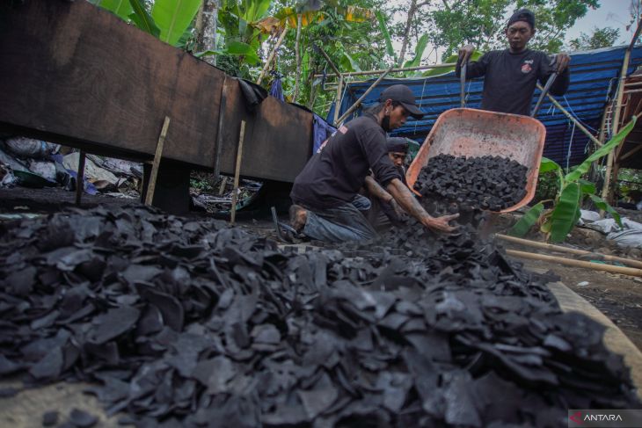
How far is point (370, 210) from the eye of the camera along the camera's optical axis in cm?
390

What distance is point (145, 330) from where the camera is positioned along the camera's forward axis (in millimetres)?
1099

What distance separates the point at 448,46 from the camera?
57.4ft

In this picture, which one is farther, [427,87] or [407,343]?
[427,87]

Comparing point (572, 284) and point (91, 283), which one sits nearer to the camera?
point (91, 283)

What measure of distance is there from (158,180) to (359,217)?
2.37m

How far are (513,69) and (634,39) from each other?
9.03ft

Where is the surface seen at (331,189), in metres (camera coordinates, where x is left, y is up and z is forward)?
(-0.09, 0.22, 3.35)

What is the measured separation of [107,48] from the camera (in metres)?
2.83

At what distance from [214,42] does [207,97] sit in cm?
260

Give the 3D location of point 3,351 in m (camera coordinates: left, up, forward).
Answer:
(0.89, -0.39, 1.04)

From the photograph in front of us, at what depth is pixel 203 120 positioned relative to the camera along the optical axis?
389 centimetres

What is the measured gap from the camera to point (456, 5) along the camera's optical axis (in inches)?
659

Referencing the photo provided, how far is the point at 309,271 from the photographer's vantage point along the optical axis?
1463 millimetres

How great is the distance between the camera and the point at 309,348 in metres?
1.00

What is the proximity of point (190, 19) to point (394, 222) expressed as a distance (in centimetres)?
337

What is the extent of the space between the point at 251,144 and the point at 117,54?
1891 mm

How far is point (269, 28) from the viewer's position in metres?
6.34

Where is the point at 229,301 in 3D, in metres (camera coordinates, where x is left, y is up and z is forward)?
(0.29, -0.28, 1.18)

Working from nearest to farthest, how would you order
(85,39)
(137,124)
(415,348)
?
(415,348)
(85,39)
(137,124)

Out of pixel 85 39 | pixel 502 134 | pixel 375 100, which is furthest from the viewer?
pixel 375 100

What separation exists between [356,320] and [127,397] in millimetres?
626

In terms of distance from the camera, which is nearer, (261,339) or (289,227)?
(261,339)
